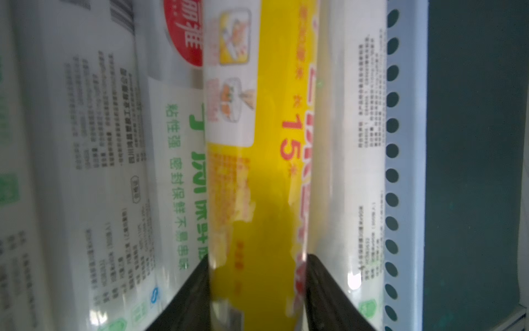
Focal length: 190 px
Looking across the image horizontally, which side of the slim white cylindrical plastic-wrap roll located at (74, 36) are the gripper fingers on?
right
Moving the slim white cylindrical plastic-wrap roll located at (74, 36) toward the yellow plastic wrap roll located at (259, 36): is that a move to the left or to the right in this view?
right
